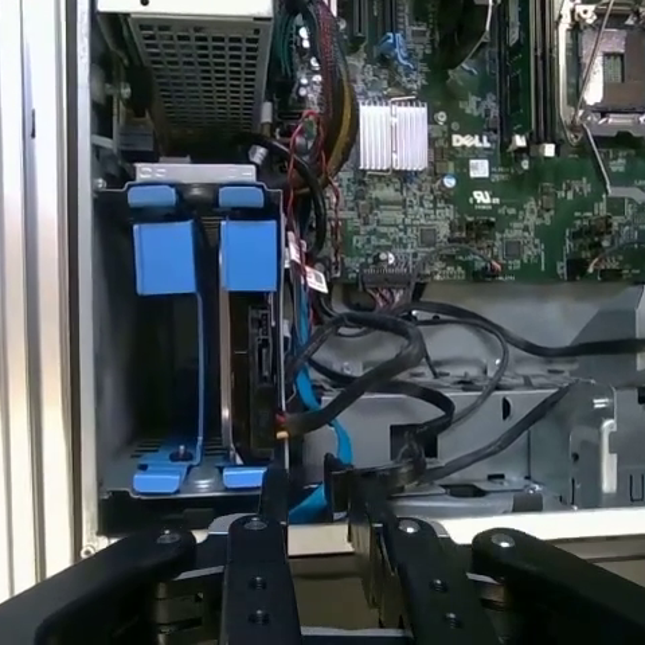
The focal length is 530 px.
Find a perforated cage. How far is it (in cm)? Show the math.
Location: (207, 63)
Edge pixels: (151, 73), (264, 74)
Size in pixels = √((264 - 151)² + (74 - 73)²) = 113 px
Real size ≈ 4.9 cm
Distance from the camera = focal length · real size / size in pixels = 530 · 4.9 / 113 = 23.0 cm
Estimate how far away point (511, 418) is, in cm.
26.8
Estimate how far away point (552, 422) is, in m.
0.248
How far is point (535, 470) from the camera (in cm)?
26.3
